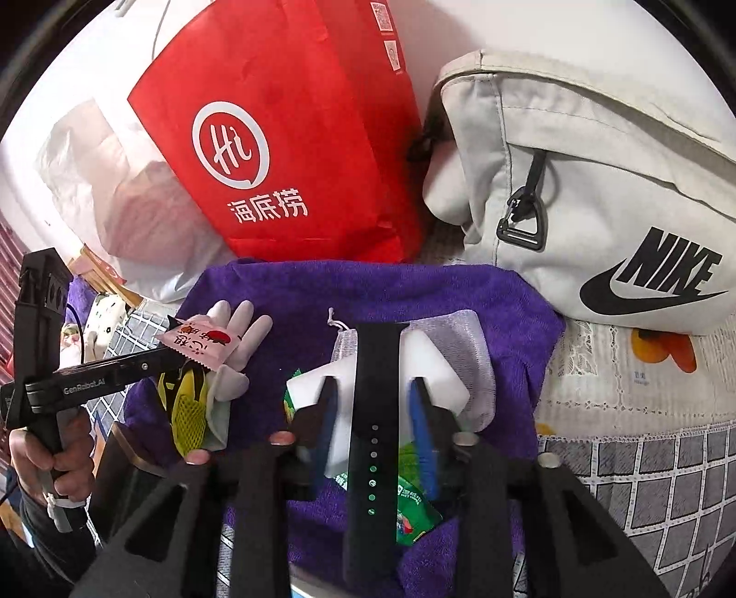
Operator: What is the depth value of the point at (459,291) (cm)?
Robot: 19.2
Operator: the camera and the point at (532,383) less than 5.6 cm apart?
Robot: no
Operator: Is the point at (203,111) at a shallower depth than the point at (592,470)?
Robot: no
